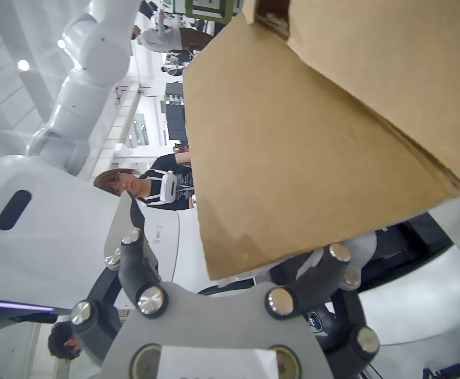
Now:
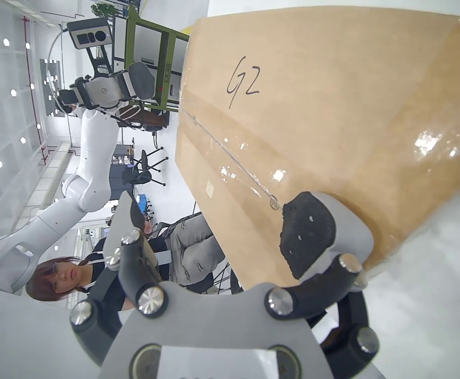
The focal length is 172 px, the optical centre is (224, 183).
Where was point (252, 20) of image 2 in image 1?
out of view
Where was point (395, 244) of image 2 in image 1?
moved
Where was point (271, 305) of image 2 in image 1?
on the gripper
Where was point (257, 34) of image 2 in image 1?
out of view
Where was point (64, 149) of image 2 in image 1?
[134, 89]
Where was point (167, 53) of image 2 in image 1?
out of view
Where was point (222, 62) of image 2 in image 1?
out of view
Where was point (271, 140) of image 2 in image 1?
out of view
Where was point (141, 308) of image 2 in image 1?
on the gripper
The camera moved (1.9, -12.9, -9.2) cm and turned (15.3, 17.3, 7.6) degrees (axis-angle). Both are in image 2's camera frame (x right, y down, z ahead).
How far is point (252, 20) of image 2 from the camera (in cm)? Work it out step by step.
Match in image 1: out of view, so can't triangulate
Estimated depth ≈ 13.2 cm
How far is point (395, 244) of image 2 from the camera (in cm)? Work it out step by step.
Match in image 1: it moved, so can't triangulate
Estimated depth ≈ 6.8 cm
